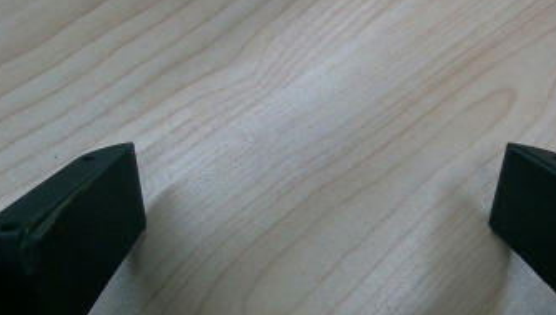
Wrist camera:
Looking at pixel (280, 15) and pixel (443, 165), what sits nearer the lens is pixel (443, 165).
From the lens, pixel (129, 130) is about 11cm away.
Along the camera's viewing axis, pixel (523, 39) is 12cm out.
